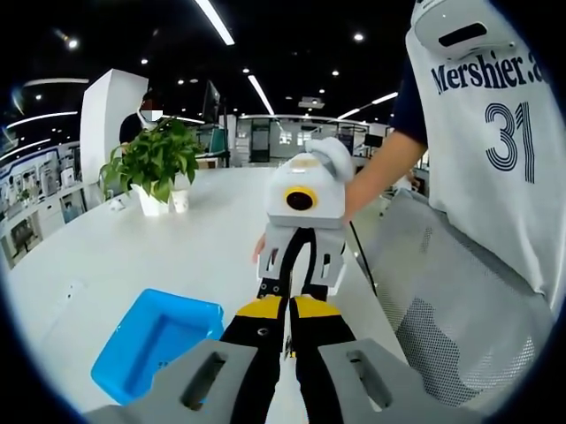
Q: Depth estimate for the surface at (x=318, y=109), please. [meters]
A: Roughly 4.67 metres.
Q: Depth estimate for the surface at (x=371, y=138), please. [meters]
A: Roughly 4.23 metres.
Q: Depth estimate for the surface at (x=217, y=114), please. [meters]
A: Roughly 1.69 metres.
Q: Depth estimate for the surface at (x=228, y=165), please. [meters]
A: Roughly 1.76 metres.
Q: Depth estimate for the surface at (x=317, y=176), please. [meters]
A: Roughly 0.15 metres.
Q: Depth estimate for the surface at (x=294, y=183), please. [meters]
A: Roughly 0.15 metres.
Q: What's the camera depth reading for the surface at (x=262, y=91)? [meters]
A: Roughly 3.96 metres.
